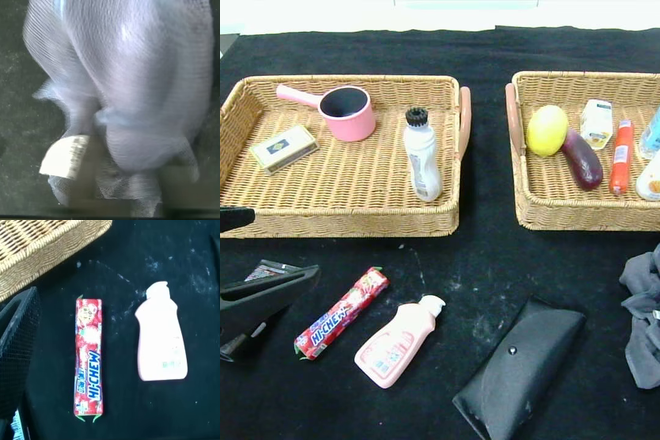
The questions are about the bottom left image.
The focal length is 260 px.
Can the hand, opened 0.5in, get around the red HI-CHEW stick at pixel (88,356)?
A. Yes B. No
B
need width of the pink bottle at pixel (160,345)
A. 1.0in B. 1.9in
B
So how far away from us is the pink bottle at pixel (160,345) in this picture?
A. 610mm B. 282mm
B
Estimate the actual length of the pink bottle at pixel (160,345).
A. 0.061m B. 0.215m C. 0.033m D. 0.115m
D
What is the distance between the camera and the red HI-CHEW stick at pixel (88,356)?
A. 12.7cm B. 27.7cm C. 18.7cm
B
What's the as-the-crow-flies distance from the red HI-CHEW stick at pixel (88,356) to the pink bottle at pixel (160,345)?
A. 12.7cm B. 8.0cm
B
